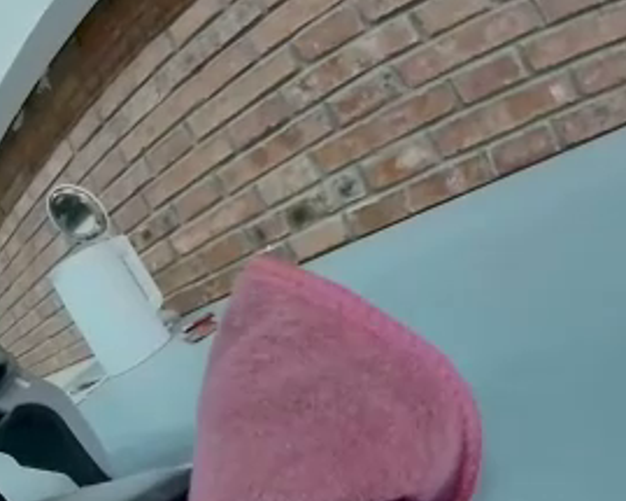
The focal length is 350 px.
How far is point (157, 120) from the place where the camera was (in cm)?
63.2

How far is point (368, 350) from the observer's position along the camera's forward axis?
0.312 feet

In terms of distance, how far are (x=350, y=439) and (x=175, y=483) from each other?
0.048 m

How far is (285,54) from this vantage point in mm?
550

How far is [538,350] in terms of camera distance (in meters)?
0.166

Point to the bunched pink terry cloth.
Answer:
(313,399)

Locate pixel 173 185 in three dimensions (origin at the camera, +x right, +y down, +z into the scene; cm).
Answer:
(-27.1, -13.5, 66.2)

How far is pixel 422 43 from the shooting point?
500 millimetres

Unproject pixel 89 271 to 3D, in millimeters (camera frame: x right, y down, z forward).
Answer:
(-358, 27, 495)

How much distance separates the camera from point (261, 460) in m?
0.074

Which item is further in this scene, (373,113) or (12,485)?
(373,113)

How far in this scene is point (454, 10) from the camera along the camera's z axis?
47.5 centimetres

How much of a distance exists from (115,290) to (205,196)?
24.7 centimetres

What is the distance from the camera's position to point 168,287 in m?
0.735

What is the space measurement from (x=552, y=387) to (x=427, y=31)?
52.2cm

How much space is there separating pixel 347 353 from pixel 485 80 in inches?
21.38

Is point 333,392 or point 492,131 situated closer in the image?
point 333,392

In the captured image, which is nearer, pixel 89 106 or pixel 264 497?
pixel 264 497
